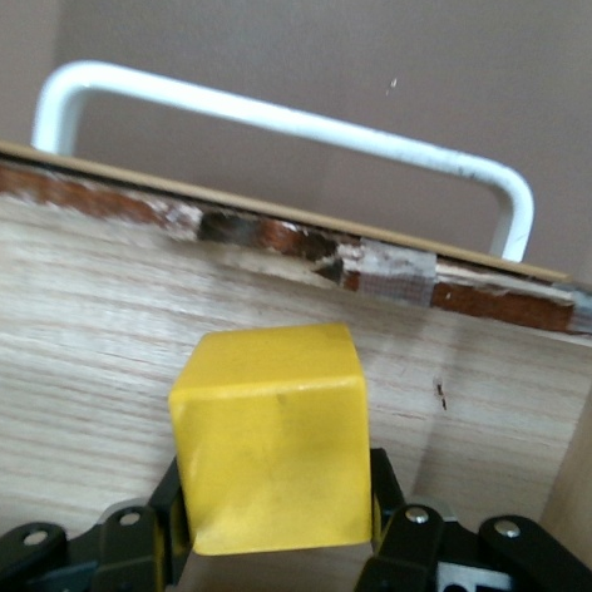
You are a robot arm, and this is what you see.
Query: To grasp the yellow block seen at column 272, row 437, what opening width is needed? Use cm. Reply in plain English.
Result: To fit around the yellow block seen at column 272, row 437, the fingers should spread 4.9 centimetres.
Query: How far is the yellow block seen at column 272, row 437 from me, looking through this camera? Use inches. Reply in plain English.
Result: The yellow block seen at column 272, row 437 appears at a camera distance of 4.8 inches.
